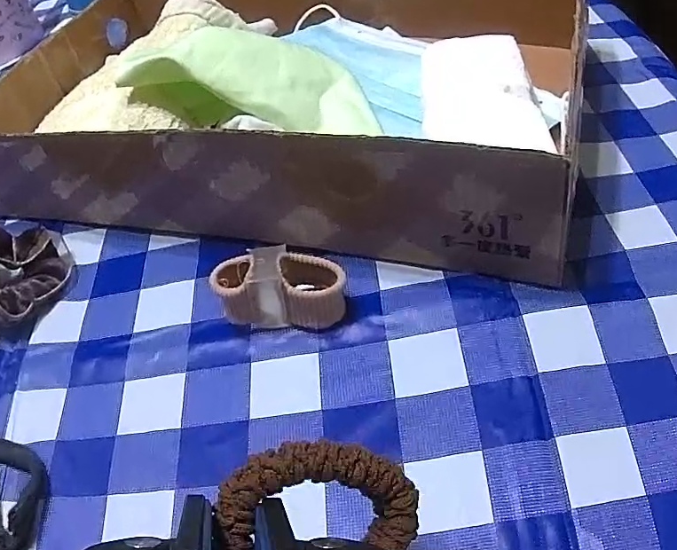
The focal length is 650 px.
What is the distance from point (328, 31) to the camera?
0.41m

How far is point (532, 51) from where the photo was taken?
402 mm

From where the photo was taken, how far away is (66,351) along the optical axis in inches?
11.34

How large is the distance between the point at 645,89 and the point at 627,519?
26.9 centimetres

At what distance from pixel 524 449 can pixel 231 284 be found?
135 mm

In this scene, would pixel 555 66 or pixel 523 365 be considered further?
pixel 555 66

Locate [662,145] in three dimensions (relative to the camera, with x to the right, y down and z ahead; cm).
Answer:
(17.5, -7.2, 32.3)

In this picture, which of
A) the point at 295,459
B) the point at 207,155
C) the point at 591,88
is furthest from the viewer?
the point at 591,88

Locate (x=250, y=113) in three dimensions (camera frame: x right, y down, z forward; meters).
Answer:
(-0.042, -0.082, 0.327)

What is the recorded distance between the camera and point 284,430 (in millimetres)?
242

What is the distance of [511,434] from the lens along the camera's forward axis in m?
0.23

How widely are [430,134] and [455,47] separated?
0.07m

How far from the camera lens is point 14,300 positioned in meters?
0.29

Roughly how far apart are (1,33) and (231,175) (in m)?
0.45

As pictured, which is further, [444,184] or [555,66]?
[555,66]

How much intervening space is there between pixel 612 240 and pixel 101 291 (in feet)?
0.80

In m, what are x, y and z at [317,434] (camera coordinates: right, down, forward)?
(-0.007, 0.058, 0.239)

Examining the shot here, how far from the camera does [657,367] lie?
0.23 m

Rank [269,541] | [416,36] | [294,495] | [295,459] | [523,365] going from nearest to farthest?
[269,541]
[295,459]
[294,495]
[523,365]
[416,36]

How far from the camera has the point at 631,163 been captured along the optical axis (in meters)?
0.32

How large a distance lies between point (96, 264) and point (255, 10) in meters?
0.24

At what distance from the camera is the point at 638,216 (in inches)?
11.40

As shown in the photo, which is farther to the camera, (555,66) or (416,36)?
(416,36)
